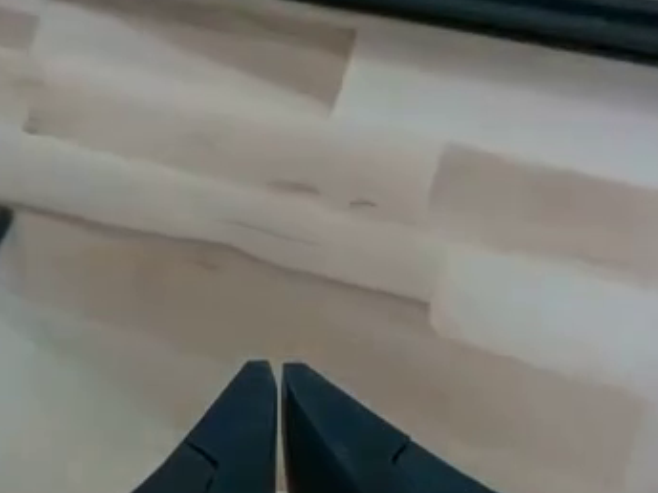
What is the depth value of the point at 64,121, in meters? It's roughly 0.332 meters from the lens.
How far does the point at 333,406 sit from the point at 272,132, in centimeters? Approximately 24.9 centimeters.
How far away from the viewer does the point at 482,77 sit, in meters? Close to 0.316 meters.
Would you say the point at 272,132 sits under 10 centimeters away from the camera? no
